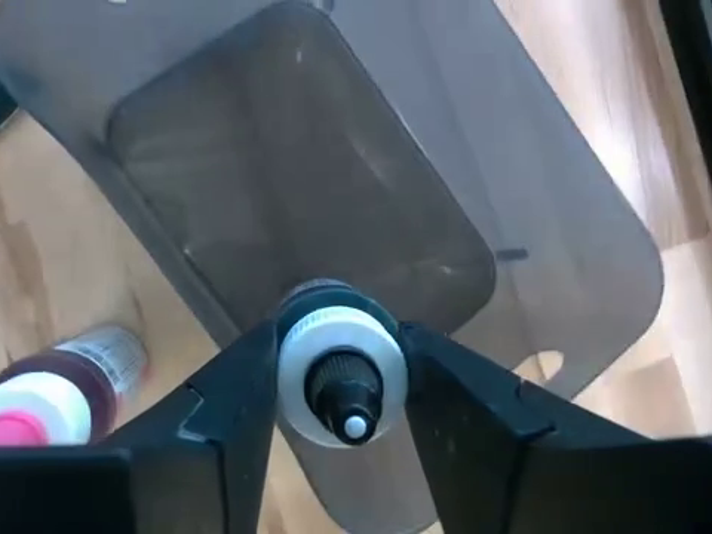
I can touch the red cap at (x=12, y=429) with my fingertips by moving 7.8cm left, 1.9cm down and 0.5cm back.
